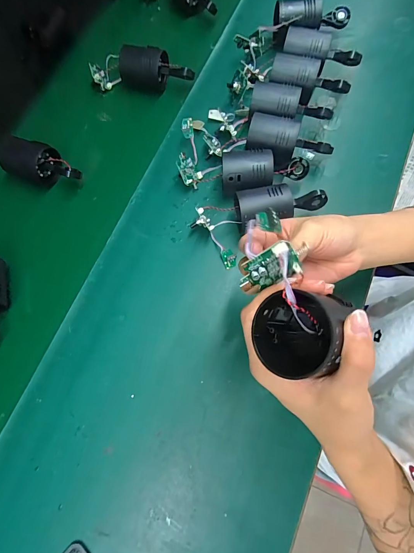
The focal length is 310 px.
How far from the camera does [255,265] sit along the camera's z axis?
8.26 inches

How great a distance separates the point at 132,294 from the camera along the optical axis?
1.348ft

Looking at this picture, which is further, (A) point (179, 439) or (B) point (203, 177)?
(B) point (203, 177)

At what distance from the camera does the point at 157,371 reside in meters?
0.372

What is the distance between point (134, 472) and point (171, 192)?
14.19 inches

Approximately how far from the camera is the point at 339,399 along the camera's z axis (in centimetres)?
18.0

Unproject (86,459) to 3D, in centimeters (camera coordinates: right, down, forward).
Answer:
(-13.8, 20.9, 34.3)

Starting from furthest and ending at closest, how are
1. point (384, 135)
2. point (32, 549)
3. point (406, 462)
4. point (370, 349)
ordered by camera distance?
point (384, 135), point (32, 549), point (406, 462), point (370, 349)

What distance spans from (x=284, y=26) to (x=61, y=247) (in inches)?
19.46

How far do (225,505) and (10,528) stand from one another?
237 mm

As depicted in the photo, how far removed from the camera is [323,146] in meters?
0.415

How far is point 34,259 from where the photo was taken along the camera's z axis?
48.9cm

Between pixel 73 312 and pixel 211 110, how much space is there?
363mm

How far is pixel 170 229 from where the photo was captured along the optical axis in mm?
430

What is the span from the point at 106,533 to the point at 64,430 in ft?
0.381

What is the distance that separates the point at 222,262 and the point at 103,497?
0.306 meters

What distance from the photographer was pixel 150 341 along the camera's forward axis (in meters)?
0.388

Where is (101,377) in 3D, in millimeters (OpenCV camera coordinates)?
(-131, 125, 373)

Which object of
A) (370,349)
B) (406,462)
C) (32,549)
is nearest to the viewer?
(370,349)

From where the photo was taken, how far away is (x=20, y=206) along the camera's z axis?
494 millimetres

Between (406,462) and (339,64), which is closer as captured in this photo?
(406,462)

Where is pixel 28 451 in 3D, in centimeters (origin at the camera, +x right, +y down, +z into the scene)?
(-20.9, 20.4, 35.0)
